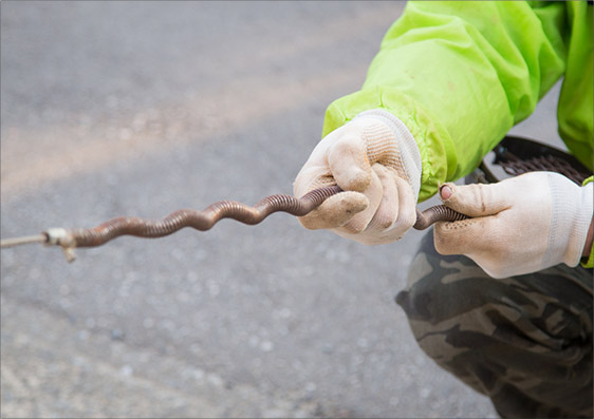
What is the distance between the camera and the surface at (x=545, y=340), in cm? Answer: 116.1 cm.
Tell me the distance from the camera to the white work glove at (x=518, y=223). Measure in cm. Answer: The depth is 102.5 cm.
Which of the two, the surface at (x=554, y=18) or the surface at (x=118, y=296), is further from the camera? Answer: I'd go with the surface at (x=118, y=296).
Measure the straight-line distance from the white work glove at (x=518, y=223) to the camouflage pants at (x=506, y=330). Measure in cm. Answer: Straight line: 18.6 cm.
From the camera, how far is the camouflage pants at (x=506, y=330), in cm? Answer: The camera is 117.1 cm from the camouflage pants at (x=506, y=330).
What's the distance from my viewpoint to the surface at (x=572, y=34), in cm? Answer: Roughly 115.4 cm from the viewpoint.
